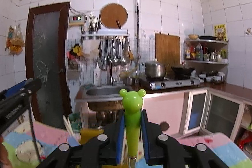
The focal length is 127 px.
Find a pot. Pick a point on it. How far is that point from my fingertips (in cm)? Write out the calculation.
Where the fingertips would meet: pixel (133, 115), depth: about 12.9 cm
Pot: pixel (155, 70), depth: about 135.4 cm
Forward = object depth - fingertip depth = 135.4 - 12.9 = 122.5 cm
Right of the fingertips: about 25.1 cm
Down from the fingertips: about -14.7 cm
Distance = sqrt(forward^2 + right^2 + down^2) = sqrt(122.5^2 + 25.1^2 + (-14.7)^2) = 125.9 cm
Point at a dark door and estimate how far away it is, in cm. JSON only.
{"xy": [46, 60], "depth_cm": 136.6}
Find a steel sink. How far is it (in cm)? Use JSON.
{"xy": [104, 92], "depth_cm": 123.7}
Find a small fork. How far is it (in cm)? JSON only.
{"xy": [132, 110], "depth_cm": 11.9}
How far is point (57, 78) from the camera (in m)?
1.45
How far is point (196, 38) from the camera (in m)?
1.69
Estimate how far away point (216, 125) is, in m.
1.26
